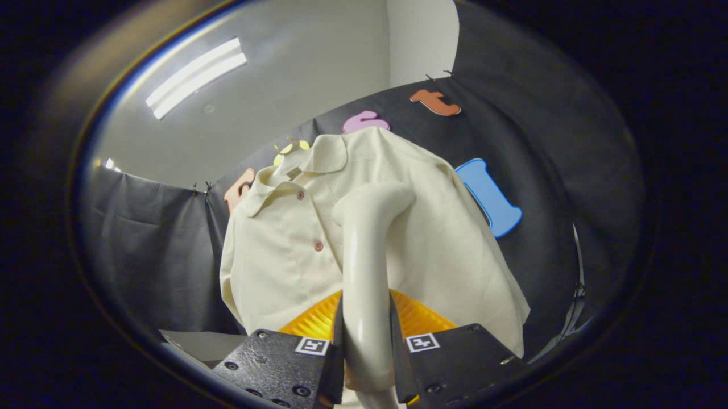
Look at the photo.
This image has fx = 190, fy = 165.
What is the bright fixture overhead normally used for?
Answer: It is used to light up the room.
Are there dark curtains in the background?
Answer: Yes, dark curtains hang behind the other things.
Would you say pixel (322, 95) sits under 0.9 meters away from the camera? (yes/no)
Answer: no
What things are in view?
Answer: A cream shirt, a white handled object, gripper jaws, dark curtains, colourful cut-out shapes and a ceiling light.
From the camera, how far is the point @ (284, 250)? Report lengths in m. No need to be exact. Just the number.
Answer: 0.25
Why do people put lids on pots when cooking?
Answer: A lid traps heat and steam, so food cooks faster.
